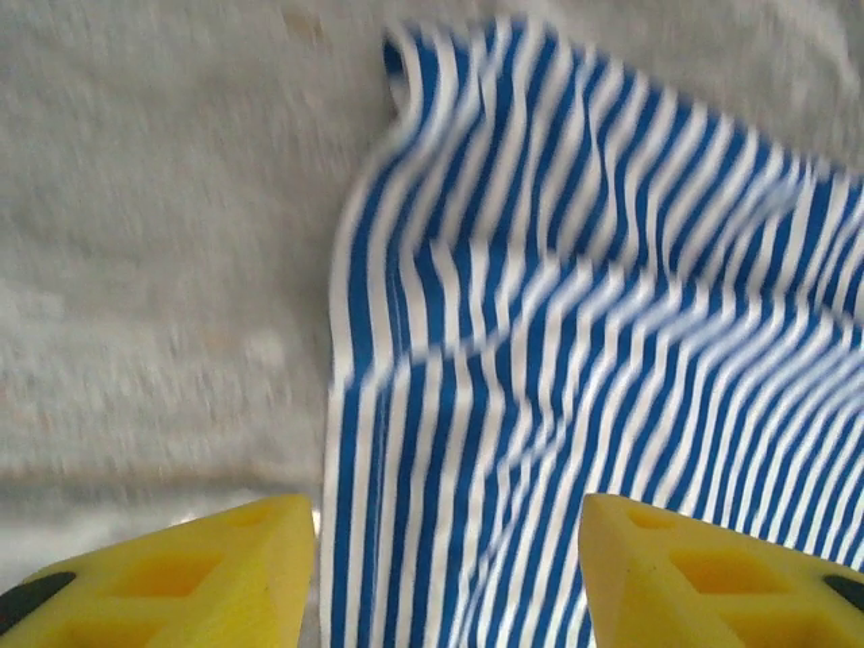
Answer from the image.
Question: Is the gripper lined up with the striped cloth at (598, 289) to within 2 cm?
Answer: No

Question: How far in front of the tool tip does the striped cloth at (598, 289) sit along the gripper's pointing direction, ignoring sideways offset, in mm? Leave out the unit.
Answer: 80

